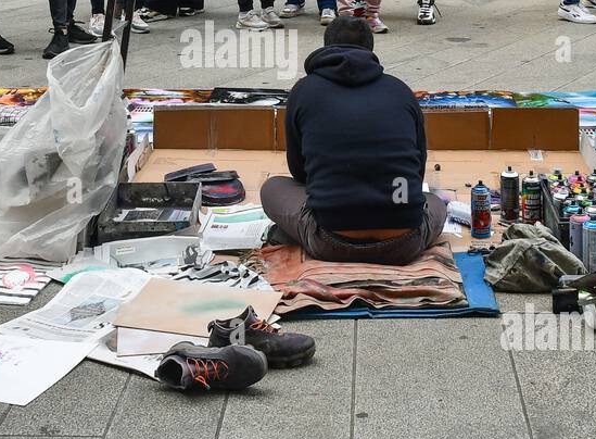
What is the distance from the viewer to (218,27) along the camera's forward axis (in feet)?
40.1

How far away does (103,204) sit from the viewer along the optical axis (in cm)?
652

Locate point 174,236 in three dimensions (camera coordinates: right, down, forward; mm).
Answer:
(-486, 66, 6301)

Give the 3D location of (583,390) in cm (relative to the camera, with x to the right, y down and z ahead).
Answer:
(85, 51, 486)

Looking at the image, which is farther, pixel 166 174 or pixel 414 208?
pixel 166 174

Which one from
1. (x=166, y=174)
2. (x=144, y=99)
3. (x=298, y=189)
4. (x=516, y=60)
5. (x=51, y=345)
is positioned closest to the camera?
(x=51, y=345)

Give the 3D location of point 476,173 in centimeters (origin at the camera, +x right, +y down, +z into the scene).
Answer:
(84, -22, 764)

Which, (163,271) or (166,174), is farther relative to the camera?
(166,174)

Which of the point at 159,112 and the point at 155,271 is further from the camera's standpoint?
the point at 159,112

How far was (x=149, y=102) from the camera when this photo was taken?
8928 mm

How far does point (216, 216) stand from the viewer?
6838mm

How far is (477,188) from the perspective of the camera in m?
6.72

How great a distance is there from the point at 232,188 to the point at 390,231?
57.0 inches

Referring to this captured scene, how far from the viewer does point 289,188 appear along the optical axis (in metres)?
6.28

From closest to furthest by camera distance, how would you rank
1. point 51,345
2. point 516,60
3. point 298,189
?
point 51,345, point 298,189, point 516,60

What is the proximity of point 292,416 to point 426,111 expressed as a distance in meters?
3.65

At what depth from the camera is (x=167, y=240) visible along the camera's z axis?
20.6 ft

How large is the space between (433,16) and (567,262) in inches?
269

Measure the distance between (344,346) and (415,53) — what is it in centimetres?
602

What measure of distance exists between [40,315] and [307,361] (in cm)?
103

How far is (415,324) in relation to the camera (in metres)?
5.49

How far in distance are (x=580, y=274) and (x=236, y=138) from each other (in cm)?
271

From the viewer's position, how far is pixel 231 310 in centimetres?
555
